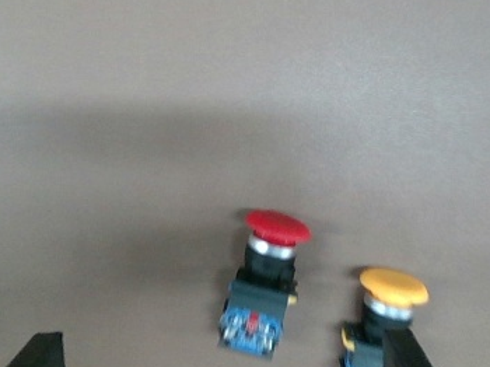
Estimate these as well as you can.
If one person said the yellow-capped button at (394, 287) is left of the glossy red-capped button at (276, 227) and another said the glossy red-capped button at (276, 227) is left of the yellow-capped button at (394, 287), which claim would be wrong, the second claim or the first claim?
the first claim
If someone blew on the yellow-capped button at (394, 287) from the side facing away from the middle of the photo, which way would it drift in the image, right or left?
left
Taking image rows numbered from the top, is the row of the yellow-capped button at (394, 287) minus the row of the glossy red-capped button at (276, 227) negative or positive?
positive
